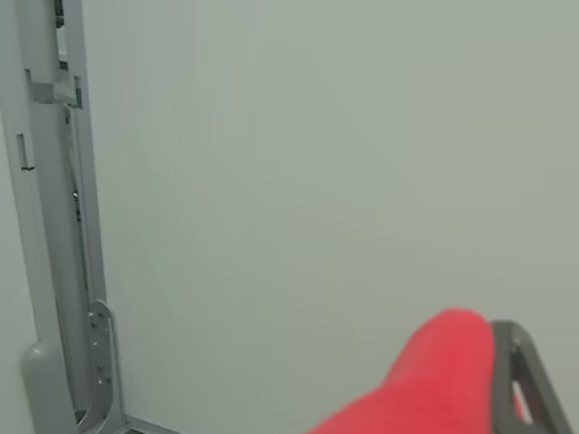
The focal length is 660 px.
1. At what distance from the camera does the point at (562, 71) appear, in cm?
Roughly 52 cm.
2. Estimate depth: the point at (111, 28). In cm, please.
Roughly 75 cm.
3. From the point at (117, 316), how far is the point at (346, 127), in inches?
Roughly 16 in.
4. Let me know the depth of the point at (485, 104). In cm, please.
Roughly 56 cm.
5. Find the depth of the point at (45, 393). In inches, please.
Roughly 30 in.
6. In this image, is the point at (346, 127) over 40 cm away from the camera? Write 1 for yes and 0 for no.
1
